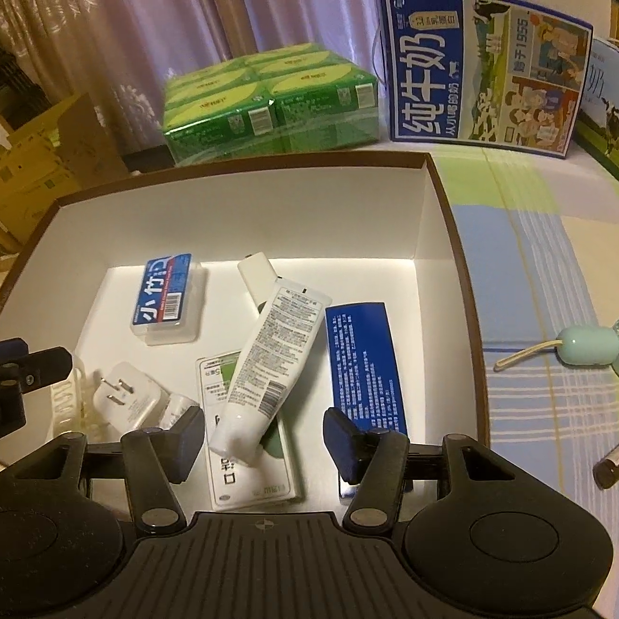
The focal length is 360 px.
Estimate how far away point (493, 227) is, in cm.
31.0
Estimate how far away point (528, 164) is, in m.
0.345
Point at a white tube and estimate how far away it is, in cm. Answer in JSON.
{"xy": [274, 355], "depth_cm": 24.1}
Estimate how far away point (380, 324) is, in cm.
21.3
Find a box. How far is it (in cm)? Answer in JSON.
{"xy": [485, 74], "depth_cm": 28.2}
